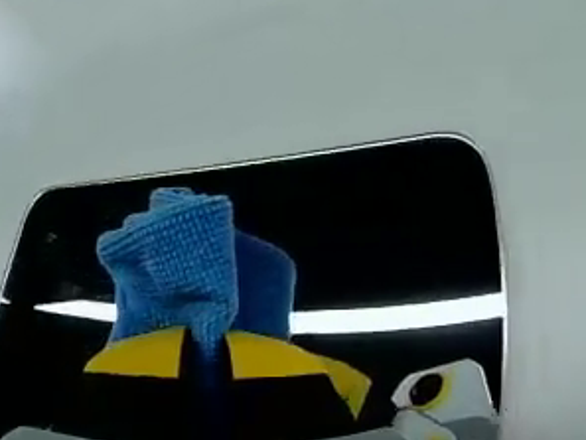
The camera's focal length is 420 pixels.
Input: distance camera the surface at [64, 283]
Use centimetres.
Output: 17.6 centimetres
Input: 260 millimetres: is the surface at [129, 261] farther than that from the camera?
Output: No
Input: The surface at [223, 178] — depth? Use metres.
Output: 0.171 metres
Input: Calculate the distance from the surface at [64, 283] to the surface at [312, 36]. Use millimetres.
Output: 175 millimetres
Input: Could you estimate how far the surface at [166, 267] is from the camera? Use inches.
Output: 4.3 inches
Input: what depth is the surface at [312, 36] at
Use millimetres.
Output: 196 millimetres
